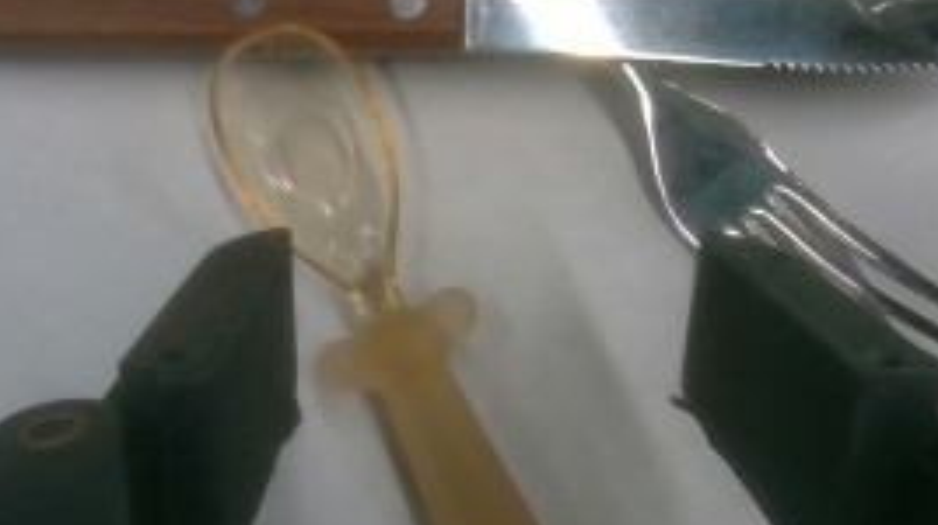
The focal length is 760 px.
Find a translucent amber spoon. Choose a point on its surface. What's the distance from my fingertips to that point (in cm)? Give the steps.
Where the fingertips would meet: at (481, 289), depth ~ 11.2 cm
Translucent amber spoon: at (302, 131), depth ~ 13.8 cm
Ahead = object depth - fingertip depth = 13.8 - 11.2 = 2.6 cm
Right of the fingertips ~ -3.0 cm
Down from the fingertips ~ -2.7 cm
Straight-line distance = sqrt(ahead**2 + right**2 + down**2) = sqrt(2.6**2 + (-3.0)**2 + (-2.7)**2) = 4.8 cm
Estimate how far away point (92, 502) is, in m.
0.058
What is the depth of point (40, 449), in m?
0.063
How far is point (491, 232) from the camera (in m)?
0.136
